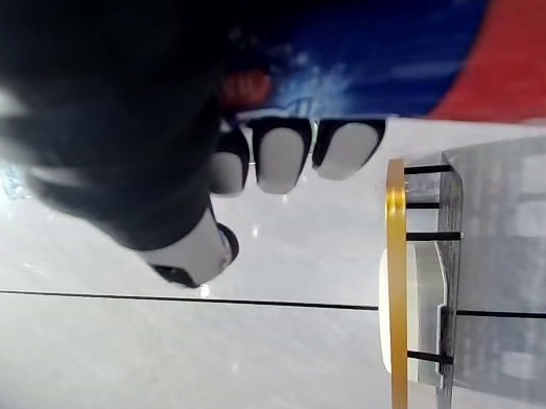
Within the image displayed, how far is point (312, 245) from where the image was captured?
15.15 inches

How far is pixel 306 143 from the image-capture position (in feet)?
0.37

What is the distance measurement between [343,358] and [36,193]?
0.45m

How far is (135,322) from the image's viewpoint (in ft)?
1.78

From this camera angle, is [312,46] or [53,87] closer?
[53,87]

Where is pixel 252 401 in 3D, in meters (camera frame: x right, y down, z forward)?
(-0.033, 0.326, 0.526)

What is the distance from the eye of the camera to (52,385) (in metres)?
0.73

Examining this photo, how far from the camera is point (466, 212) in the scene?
312mm

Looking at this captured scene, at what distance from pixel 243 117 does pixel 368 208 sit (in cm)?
27.6

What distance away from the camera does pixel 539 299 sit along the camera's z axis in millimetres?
320

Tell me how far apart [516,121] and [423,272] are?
0.21 metres

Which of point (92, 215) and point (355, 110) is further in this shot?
point (355, 110)

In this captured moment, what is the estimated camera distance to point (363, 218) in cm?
35.2

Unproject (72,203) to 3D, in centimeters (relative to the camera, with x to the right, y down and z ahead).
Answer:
(-3.9, 0.0, 6.0)

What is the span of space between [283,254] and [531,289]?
0.26 meters

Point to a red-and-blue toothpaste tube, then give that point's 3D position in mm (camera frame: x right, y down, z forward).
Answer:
(517, 52), at (55, -34, 71)

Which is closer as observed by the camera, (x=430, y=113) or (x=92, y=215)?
(x=92, y=215)

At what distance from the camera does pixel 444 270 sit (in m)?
0.27
